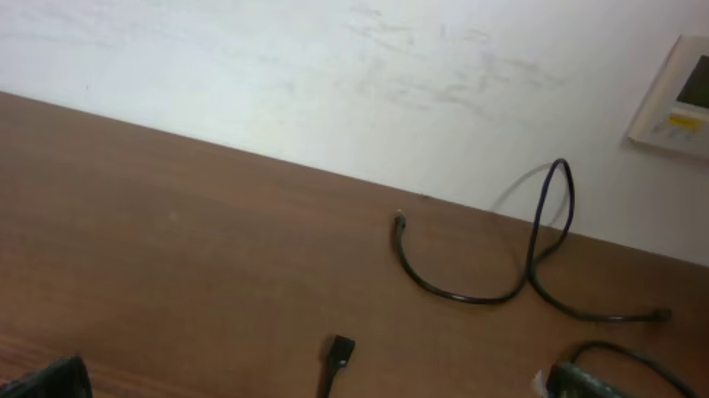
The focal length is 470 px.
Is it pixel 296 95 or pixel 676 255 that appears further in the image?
pixel 676 255

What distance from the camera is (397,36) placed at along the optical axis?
560 mm

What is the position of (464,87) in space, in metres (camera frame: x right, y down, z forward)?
(0.132, -0.135, 0.583)

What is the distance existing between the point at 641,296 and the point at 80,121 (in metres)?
0.710

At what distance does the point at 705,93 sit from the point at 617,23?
0.428ft

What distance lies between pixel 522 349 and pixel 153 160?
43.5 centimetres

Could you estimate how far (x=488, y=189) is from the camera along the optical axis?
63.9cm

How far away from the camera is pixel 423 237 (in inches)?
21.24

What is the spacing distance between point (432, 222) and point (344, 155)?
147mm

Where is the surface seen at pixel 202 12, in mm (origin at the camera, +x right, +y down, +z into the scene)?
(-183, -224, 555)

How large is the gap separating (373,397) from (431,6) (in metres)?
0.427

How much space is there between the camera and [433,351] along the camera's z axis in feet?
1.228

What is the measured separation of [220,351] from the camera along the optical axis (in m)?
0.316

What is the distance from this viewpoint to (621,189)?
63.1 cm

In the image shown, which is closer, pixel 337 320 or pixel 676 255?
pixel 337 320

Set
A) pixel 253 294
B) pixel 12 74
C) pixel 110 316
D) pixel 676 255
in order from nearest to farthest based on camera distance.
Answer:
pixel 110 316 < pixel 253 294 < pixel 12 74 < pixel 676 255

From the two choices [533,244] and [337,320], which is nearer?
[337,320]

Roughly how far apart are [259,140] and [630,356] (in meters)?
0.475

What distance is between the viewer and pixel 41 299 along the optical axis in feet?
1.022

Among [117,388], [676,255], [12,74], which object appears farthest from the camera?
[676,255]

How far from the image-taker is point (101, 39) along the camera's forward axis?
57.4 cm

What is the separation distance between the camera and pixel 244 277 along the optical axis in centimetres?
39.3

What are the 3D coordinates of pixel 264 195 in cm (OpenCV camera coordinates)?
(-10.3, -0.4, 53.1)
